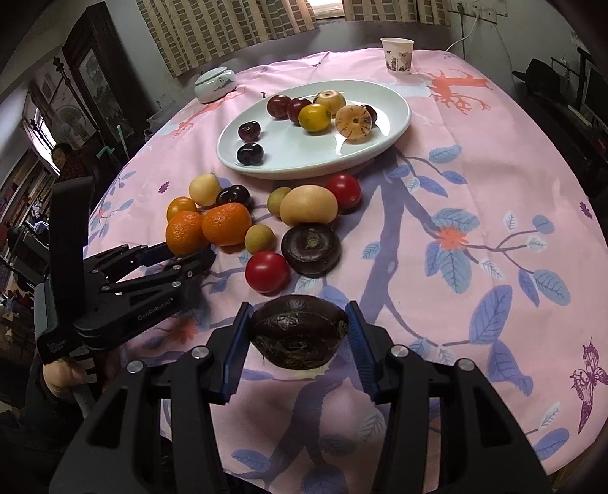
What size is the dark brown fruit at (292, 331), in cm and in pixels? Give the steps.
True size ≈ 4.4 cm
Opposite edges: (251, 327), (343, 337)
Size in pixels = √((343 − 251)² + (337 − 327)²) = 93 px
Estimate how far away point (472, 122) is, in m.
0.219
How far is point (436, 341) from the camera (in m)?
0.120
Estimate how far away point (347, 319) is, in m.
0.108
